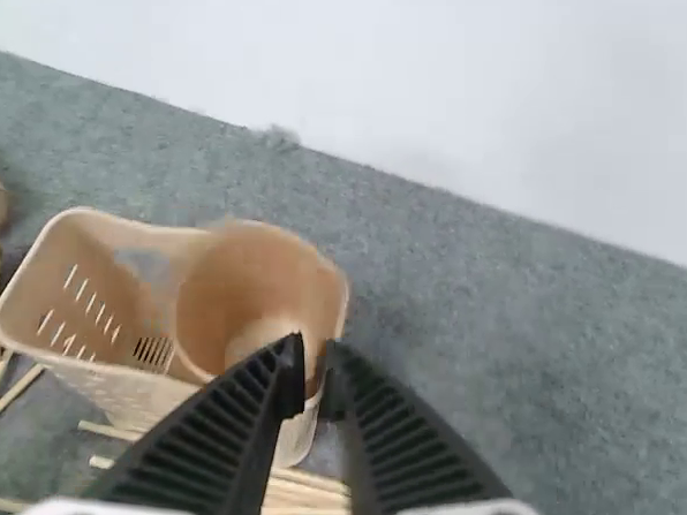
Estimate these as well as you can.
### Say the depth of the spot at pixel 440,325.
The depth is 41.5 cm.

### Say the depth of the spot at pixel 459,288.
The depth is 43.5 cm.

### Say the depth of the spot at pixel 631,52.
The depth is 35.8 cm.

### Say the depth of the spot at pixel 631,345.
The depth is 41.9 cm.

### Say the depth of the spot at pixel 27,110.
The depth is 49.4 cm.

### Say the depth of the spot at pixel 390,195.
The depth is 48.1 cm.

